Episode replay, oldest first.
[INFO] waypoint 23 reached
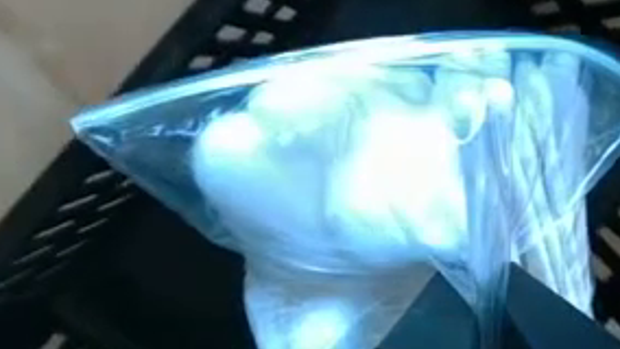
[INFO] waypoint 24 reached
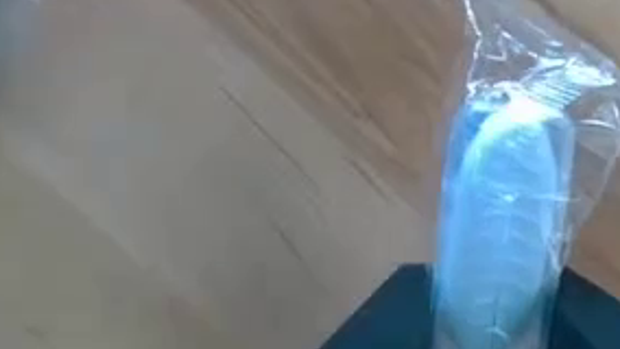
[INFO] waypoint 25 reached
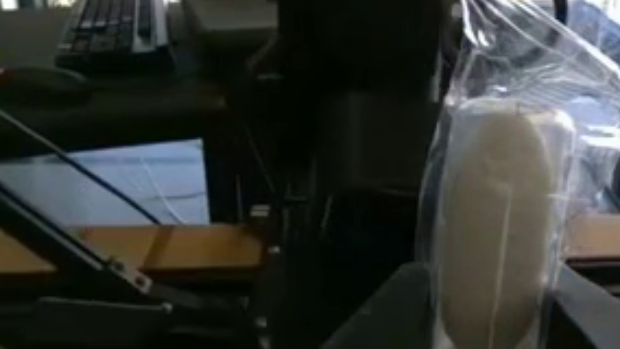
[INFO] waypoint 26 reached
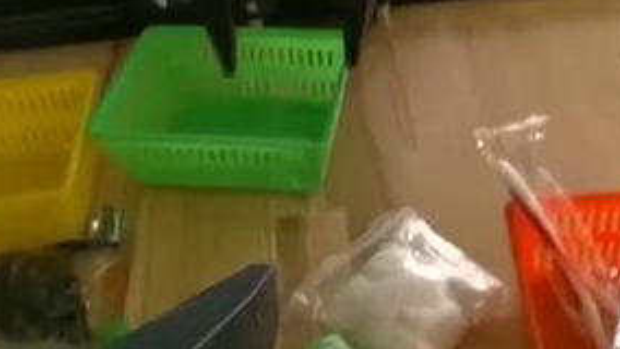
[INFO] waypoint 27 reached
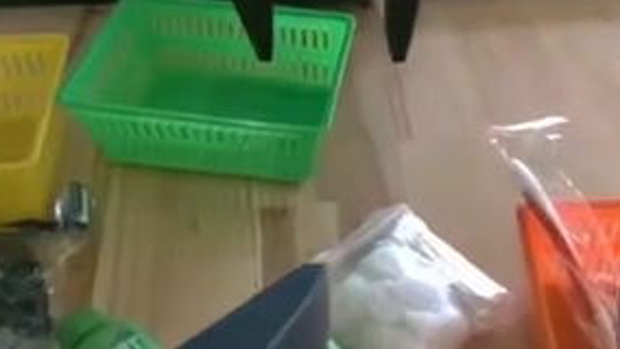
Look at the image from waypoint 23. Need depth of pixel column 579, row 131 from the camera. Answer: 111 millimeters
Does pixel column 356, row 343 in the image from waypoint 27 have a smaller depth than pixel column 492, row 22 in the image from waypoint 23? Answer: No
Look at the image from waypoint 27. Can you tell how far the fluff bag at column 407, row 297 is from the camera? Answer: 347 millimeters
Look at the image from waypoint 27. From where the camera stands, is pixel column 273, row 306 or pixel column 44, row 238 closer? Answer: Pixel column 273, row 306
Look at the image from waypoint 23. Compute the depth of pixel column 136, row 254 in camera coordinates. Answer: 173 millimeters
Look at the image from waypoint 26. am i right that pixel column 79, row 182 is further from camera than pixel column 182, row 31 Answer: No
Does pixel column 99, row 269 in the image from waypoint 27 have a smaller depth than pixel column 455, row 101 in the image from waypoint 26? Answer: Yes
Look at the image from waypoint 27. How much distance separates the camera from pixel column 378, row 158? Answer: 447 millimeters
